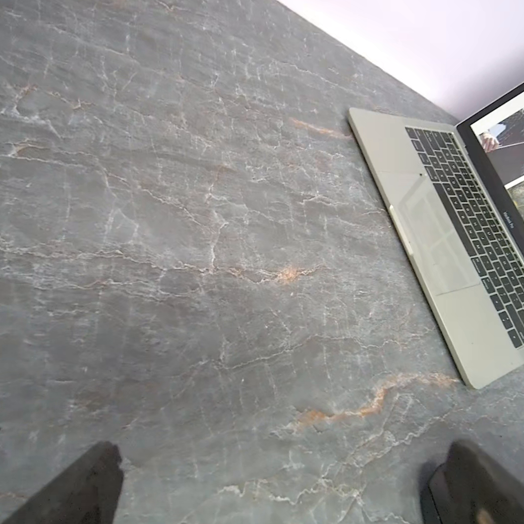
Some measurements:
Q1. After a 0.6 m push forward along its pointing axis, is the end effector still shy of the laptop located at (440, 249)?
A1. no

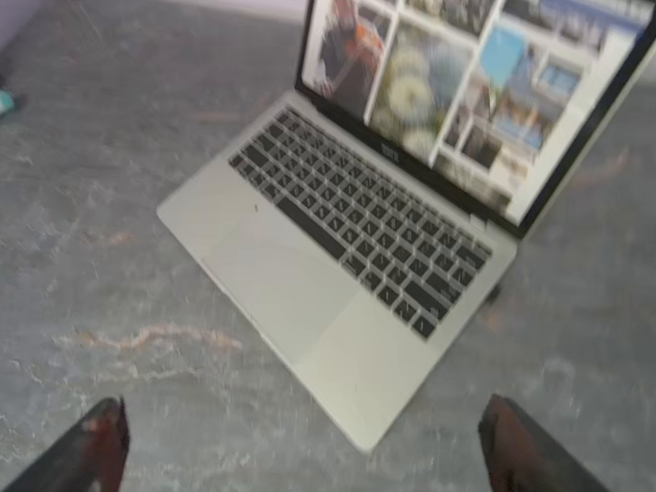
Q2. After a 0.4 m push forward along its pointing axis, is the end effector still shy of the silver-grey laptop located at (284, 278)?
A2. no

